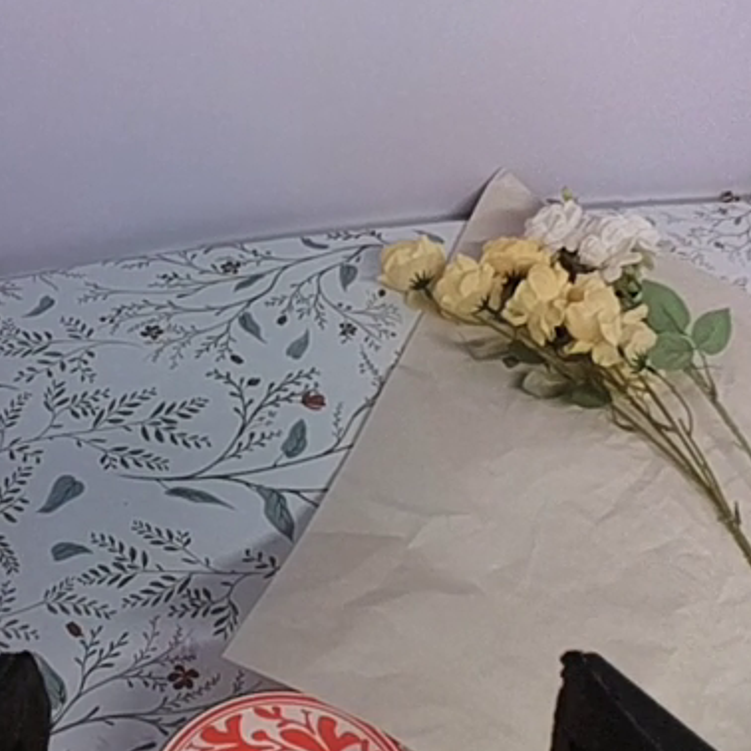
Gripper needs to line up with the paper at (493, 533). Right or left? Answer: Right
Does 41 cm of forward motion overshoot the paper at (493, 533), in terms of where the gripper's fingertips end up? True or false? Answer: True
